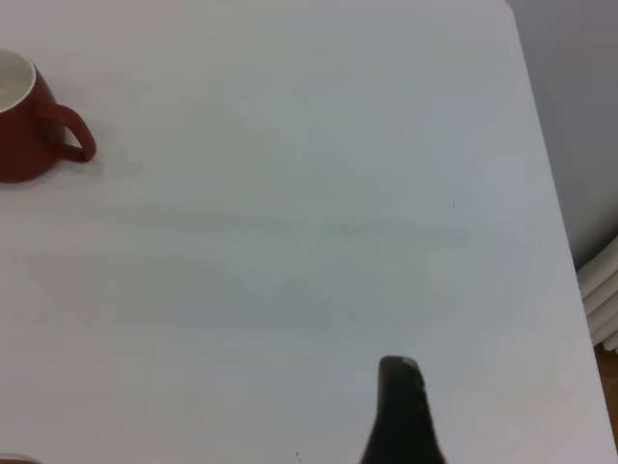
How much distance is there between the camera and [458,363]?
49.2 cm

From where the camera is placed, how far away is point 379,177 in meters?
0.579

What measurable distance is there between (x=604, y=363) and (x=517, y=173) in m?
0.858

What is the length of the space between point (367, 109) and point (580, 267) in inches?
29.14

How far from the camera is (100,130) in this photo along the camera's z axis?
576 millimetres

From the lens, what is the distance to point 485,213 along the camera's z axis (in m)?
0.570

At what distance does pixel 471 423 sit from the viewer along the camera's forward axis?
468 mm

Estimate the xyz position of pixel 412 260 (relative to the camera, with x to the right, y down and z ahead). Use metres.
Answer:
(0.100, 0.021, 0.537)

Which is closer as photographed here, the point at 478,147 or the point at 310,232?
the point at 310,232

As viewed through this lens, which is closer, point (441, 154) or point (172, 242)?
point (172, 242)

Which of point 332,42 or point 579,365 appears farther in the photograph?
point 332,42

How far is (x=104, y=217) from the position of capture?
0.530 m

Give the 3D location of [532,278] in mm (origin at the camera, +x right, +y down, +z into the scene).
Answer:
(208, 38, 538)

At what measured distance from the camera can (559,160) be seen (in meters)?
0.945

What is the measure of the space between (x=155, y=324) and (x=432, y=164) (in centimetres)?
30.9

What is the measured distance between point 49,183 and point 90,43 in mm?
181

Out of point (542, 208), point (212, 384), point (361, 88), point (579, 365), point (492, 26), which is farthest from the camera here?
point (492, 26)

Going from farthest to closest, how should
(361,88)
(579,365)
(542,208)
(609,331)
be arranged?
(609,331) > (361,88) > (542,208) > (579,365)

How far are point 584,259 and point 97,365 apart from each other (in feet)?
3.395

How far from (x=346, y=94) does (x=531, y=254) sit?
250 millimetres

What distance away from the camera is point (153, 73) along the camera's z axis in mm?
619

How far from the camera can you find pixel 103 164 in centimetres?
55.7

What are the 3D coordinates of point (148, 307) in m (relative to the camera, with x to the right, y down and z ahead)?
(-0.130, 0.059, 0.492)
